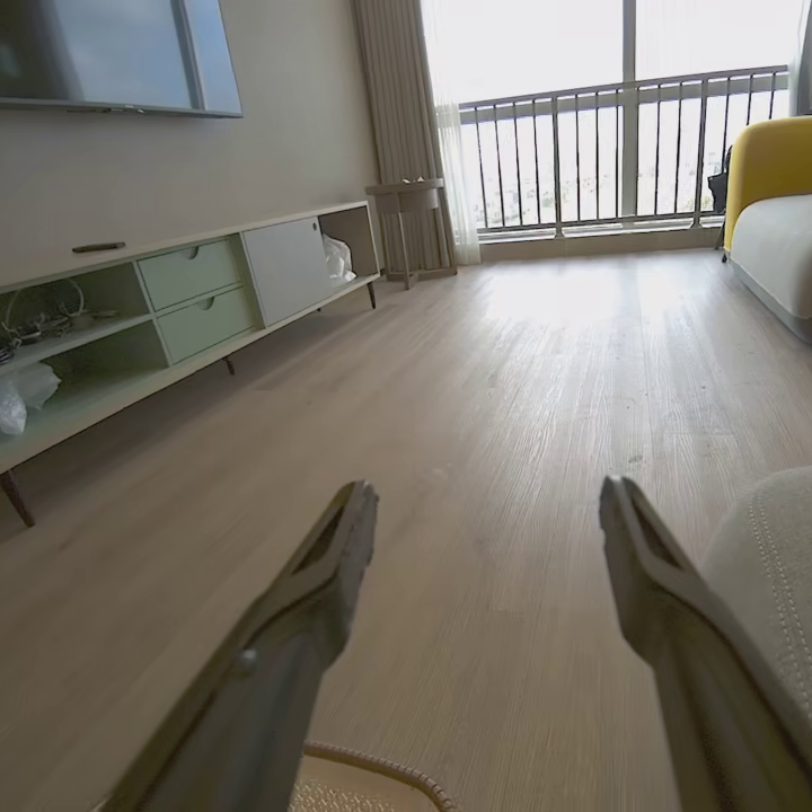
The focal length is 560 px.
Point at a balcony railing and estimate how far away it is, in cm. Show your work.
Pixel: (591, 156)
Edge pixels: (622, 82), (638, 221)
Span in pixels = sqrt((638 - 622)^2 + (221 - 82)^2) = 140 px
True span: about 71.0 cm
Distance from the camera = focal length * true span / span in pixels = 560 * 71.0 / 140 = 284.0 cm
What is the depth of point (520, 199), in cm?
325.5
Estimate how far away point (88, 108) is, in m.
1.50
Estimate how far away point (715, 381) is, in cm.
138.9
